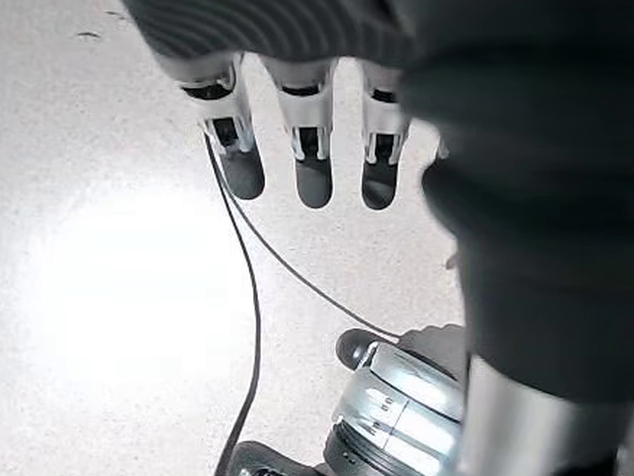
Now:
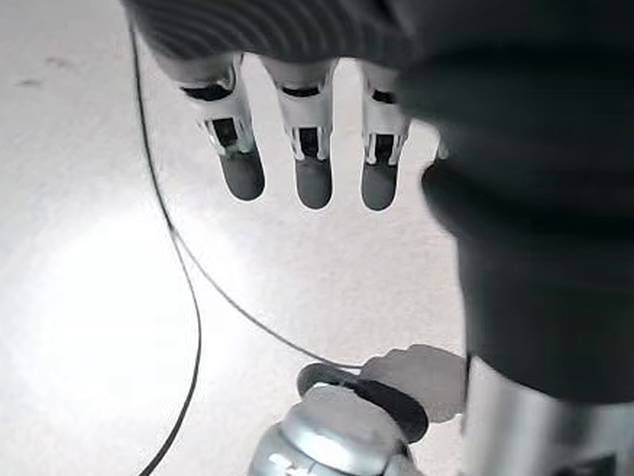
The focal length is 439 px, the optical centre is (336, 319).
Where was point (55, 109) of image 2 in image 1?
[114, 61]
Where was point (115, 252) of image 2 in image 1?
[166, 208]
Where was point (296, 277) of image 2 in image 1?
[341, 244]
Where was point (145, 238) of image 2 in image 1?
[196, 196]
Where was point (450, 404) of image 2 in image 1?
hidden
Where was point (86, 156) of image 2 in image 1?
[142, 111]
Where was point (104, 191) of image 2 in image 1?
[159, 147]
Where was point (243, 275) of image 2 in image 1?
[290, 240]
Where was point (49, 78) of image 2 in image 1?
[110, 31]
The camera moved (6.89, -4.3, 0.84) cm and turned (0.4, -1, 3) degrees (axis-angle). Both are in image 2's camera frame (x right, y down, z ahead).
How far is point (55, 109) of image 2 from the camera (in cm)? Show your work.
Same point in image 1: (114, 61)
Lens distortion: too large to triangulate
Depth ≈ 57.8 cm
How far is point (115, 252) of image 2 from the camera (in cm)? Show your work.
Same point in image 1: (166, 208)
Lens distortion: small
Corrected for the turn = (166, 208) rotated by (-0.4, 1, -3) degrees = (170, 221)
Shift in x = 170 − 115 = 55 px
Pixels from centre = 170 − 336 = -166 px
Depth = (focal length × move right − pixels from centre × move ahead) ÷ shift = (439 × 6.89 − (-166) × 0.84) ÷ 55 = (3024.71 − (-139.44)) ÷ 55 = 3164.15 ÷ 55 = 57.5 cm
